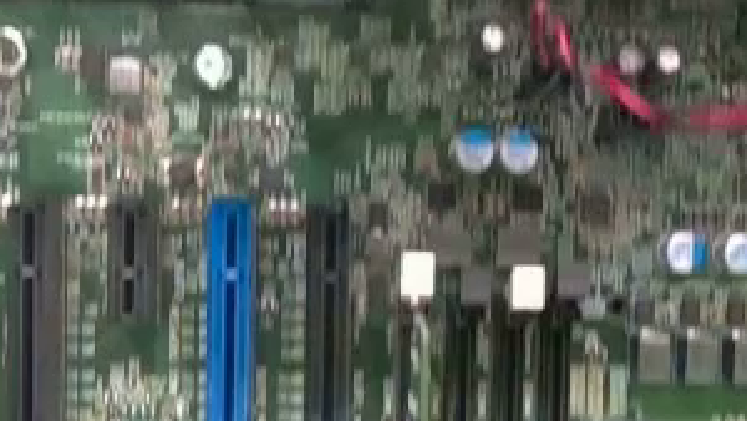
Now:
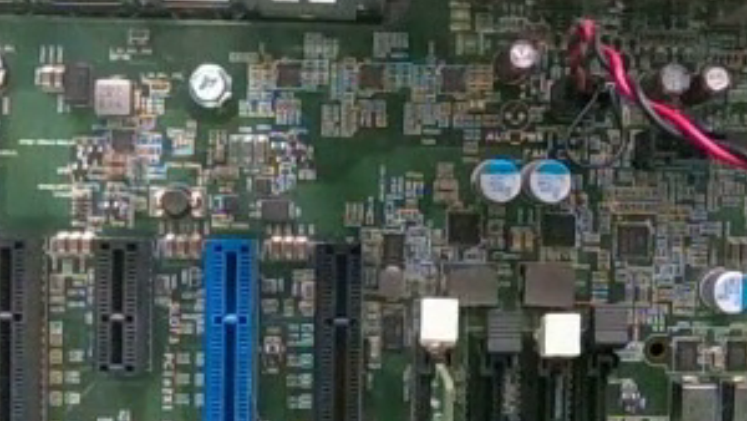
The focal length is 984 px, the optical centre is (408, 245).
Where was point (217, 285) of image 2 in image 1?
[219, 246]
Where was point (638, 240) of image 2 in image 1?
[600, 206]
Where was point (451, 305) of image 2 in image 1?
[430, 261]
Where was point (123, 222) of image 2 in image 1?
[134, 190]
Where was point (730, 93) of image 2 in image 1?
[683, 73]
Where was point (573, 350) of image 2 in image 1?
[539, 304]
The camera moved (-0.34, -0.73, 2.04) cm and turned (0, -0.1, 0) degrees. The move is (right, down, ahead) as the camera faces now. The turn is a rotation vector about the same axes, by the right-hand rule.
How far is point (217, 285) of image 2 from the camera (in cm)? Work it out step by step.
Same point in image 1: (219, 246)
Lens distortion: small
With the camera's turn undone = (219, 246) rotated by (0, 0.1, 0) degrees = (221, 246)
Shift in y = 246 - 285 = -39 px
Pixels from centre = 246 - 245 = 1 px
Depth = (focal length × move down - pixels from centre × move ahead) / shift = (984 × (-0.73) - 1 × 2.04) / (-39) = (-718.32 - 2.04) / (-39) = -720.36 / (-39) = 18.5 cm
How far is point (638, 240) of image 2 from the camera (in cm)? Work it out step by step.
Same point in image 1: (600, 206)
Lens distortion: small
With the camera's turn undone = (600, 206) rotated by (0, 0.1, 0) degrees = (602, 206)
Shift in x = 602 - 638 = -36 px
Pixels from centre = 602 - 408 = 194 px
Depth = (focal length × move right - pixels from centre × move ahead) / shift = (984 × (-0.34) - 194 × 2.04) / (-36) = (-334.56 - 395.76) / (-36) = -730.32 / (-36) = 20.3 cm
